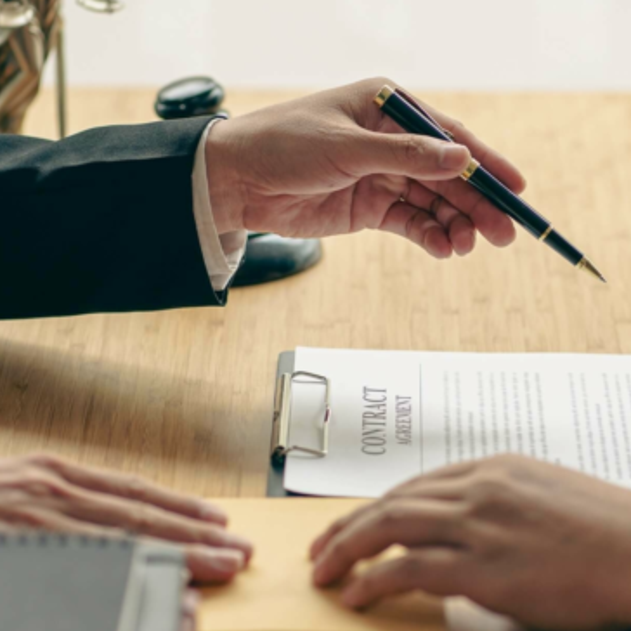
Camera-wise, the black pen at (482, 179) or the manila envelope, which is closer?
The manila envelope
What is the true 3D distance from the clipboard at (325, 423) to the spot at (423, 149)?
6 inches
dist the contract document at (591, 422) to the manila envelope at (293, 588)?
8 inches
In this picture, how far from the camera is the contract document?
41 inches
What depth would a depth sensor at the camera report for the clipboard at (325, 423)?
41 inches
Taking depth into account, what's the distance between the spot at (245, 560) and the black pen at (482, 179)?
11 inches
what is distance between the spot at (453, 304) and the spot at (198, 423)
7 inches
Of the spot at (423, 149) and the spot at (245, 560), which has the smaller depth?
The spot at (245, 560)
